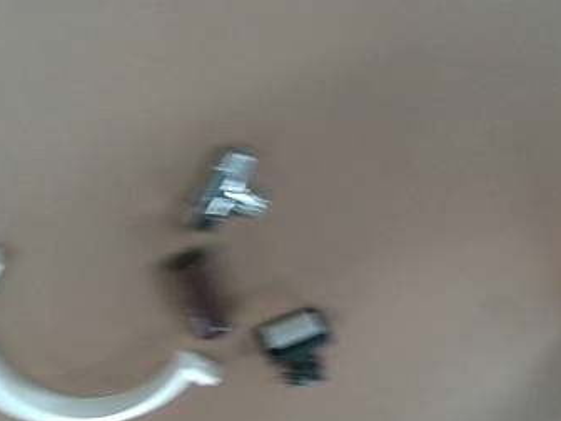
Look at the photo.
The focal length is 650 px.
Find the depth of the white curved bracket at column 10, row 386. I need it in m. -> About 0.453 m
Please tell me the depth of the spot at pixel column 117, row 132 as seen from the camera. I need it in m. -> About 0.418 m
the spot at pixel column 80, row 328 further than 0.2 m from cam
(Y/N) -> Y
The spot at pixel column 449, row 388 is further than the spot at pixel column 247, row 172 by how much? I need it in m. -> About 0.132 m
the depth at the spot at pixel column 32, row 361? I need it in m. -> About 0.458 m
